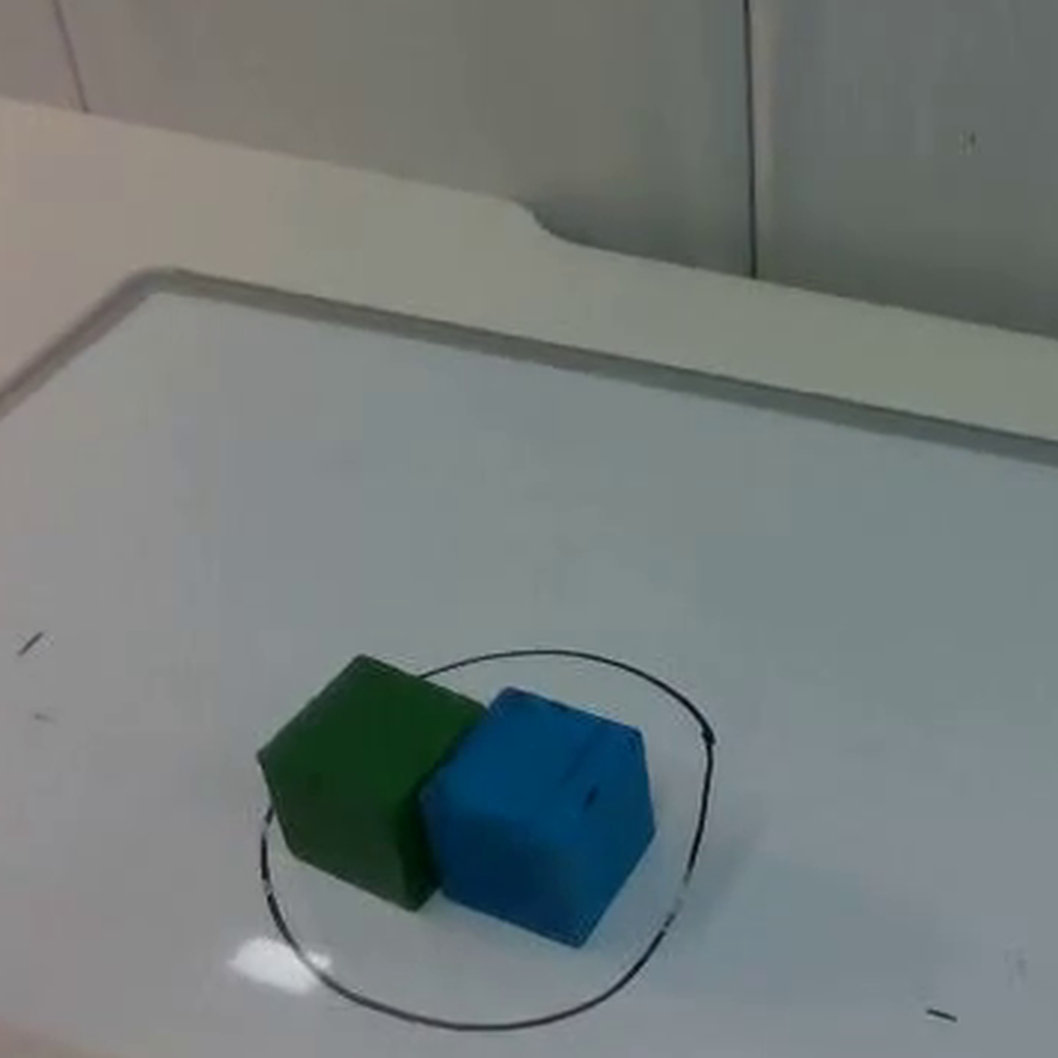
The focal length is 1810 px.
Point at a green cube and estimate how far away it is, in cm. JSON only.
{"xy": [370, 777], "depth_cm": 54.1}
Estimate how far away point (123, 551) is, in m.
0.706
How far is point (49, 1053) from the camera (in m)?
0.531
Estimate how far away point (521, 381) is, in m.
0.791
